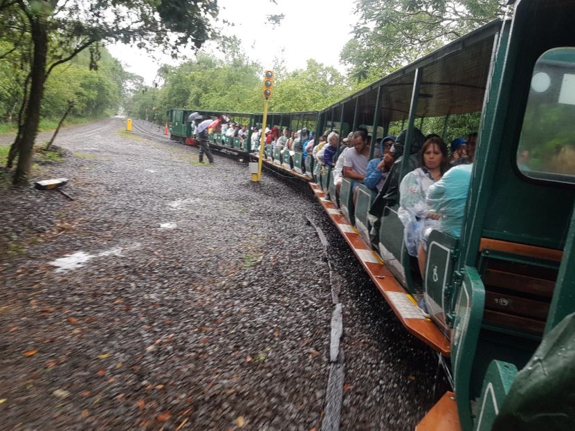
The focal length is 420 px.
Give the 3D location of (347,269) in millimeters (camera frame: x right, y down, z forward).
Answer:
(777, 696, 5475)

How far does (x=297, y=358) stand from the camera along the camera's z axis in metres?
3.16

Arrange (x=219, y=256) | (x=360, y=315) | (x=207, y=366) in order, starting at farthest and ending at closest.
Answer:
1. (x=219, y=256)
2. (x=360, y=315)
3. (x=207, y=366)

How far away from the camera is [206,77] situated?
50.9 meters

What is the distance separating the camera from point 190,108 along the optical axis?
178ft

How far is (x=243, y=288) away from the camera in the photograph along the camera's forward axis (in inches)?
177

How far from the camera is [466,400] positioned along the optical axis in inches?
78.7

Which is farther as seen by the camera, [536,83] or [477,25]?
[477,25]

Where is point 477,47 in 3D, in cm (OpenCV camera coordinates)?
(129, -114, 288)

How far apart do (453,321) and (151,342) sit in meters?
2.19

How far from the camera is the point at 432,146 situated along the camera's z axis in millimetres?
3760

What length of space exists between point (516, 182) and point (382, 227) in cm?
198

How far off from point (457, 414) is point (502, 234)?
3.13ft

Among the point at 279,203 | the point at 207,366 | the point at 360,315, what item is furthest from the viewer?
the point at 279,203

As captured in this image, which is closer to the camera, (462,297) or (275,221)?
(462,297)

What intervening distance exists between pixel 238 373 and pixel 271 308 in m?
1.14

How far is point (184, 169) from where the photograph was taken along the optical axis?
47.4 ft

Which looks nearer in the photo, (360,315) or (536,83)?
(536,83)

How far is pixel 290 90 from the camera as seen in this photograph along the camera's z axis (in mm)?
28912

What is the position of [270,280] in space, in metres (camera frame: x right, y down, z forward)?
(-0.19, 0.73, 4.78)

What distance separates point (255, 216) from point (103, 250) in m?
3.38

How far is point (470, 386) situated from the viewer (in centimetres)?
233

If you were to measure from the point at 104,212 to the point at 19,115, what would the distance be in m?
3.24
